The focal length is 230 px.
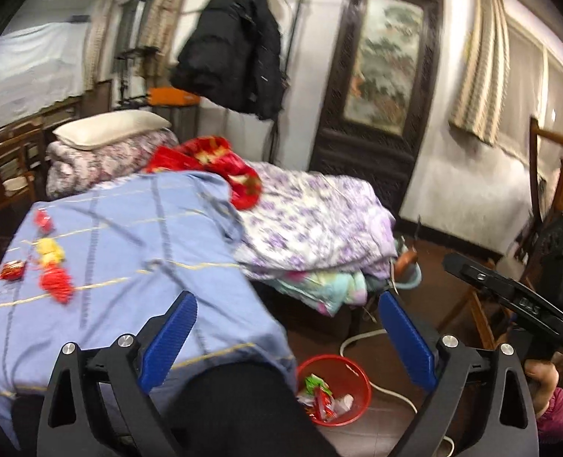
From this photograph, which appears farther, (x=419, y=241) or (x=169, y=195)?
(x=419, y=241)

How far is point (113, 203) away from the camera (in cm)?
41.4

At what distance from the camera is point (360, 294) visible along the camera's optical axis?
60.1cm

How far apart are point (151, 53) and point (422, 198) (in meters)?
2.407

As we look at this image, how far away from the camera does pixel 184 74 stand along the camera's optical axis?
73.4cm

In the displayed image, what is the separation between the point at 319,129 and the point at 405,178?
55.4 cm

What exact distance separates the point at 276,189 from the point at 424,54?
113.0 centimetres

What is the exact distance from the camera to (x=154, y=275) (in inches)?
10.83

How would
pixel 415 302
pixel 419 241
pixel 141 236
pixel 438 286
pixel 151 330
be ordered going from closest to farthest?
pixel 151 330, pixel 141 236, pixel 415 302, pixel 438 286, pixel 419 241

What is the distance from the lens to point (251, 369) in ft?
0.764

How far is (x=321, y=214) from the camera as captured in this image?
30.84 inches

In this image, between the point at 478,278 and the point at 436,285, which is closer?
the point at 478,278

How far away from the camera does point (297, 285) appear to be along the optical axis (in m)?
0.636

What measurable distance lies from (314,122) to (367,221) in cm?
103.8

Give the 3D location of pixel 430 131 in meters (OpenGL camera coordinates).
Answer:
(0.955, 0.629, -1.179)

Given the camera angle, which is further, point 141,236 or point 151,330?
point 141,236

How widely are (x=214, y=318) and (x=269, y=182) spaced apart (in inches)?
34.80

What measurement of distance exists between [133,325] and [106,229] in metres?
0.226

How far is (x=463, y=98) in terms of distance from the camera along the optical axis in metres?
0.913

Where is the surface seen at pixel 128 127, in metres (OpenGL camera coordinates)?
(-0.847, 0.549, -0.981)

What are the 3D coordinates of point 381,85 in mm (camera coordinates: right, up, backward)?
(532, 768, -987)

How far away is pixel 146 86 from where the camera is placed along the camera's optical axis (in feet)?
4.869

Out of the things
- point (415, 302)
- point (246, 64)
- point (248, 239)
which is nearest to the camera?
point (248, 239)
